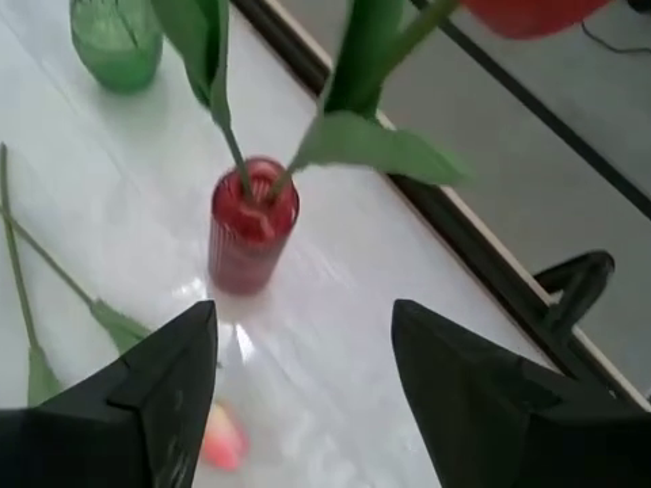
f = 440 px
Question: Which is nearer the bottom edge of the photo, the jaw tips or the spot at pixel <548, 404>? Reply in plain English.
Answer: The spot at pixel <548, 404> is closer to the bottom edge than the jaw tips.

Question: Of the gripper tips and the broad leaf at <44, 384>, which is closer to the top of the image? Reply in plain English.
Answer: The gripper tips are closer to the top edge than the broad leaf at <44, 384>.

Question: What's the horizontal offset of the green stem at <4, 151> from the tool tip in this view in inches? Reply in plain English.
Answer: I'd say 9.1 in to the left.

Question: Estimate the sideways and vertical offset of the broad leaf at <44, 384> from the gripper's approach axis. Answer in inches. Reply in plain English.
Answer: Aligning the claw with the broad leaf at <44, 384> in the gripper's frame takes 6.4 in to the left and 5.4 in down.

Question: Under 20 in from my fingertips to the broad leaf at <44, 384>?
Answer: Yes.

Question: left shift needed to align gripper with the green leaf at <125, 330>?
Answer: Yes.

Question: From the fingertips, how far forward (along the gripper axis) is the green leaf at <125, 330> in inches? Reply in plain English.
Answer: Something like 7.3 in.

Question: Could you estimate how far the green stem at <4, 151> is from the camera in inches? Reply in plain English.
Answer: I'd estimate 14.4 in.

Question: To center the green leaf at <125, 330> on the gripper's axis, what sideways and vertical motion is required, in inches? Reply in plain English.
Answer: It's 4.5 in to the left and 4.6 in down in the gripper's frame.

